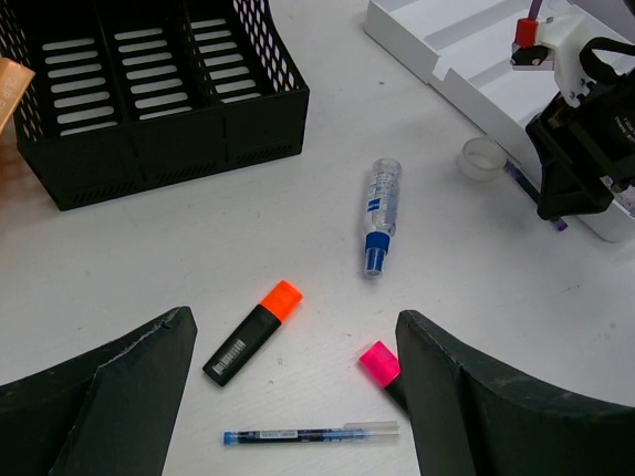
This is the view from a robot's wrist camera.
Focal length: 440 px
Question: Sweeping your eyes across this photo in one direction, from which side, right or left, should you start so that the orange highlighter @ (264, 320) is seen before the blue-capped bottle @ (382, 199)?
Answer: Left.

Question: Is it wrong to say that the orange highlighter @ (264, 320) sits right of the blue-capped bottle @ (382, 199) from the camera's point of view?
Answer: Yes.

